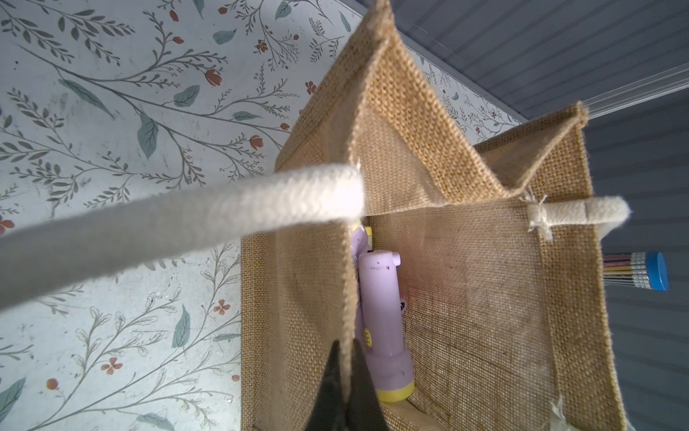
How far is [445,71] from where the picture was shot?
0.497 m

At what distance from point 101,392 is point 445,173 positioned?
0.304 meters

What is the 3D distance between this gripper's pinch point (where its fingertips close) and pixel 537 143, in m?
0.139

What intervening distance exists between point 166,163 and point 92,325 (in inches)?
5.58

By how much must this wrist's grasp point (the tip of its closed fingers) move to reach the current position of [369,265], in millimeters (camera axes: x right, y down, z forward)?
(24, -6, 127)

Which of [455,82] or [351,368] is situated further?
[455,82]

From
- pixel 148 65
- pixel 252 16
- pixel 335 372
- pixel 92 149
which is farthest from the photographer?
pixel 252 16

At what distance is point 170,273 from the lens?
228 millimetres

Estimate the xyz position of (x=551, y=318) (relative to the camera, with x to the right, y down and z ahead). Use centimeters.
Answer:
(13.9, 6.5, 16.1)

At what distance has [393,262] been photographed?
229 mm

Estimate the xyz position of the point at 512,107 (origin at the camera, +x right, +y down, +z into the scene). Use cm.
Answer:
(46.4, -27.4, 65.9)

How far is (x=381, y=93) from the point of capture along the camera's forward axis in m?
0.087

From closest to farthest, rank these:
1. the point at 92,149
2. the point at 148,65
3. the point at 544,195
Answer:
1. the point at 544,195
2. the point at 92,149
3. the point at 148,65

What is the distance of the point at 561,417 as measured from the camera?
154mm

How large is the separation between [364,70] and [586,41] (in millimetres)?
640

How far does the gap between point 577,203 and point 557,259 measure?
3.6 cm

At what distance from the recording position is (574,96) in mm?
594

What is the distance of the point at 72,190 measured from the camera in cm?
20.0

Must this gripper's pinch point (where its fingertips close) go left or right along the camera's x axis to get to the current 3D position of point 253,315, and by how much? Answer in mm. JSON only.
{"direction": "left", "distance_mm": 87}

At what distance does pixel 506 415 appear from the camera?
17.8 centimetres

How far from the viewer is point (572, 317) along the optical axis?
15.1 cm

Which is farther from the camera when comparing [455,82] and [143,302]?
[455,82]

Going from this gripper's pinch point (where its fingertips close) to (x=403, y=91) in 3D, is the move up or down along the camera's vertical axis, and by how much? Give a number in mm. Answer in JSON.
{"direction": "up", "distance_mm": 91}

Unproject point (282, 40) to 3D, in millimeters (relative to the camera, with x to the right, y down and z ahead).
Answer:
(-79, -211, 312)

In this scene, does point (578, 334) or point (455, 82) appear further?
point (455, 82)

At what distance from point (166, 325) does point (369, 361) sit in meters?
0.190

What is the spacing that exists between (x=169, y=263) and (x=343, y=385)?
8.97 inches
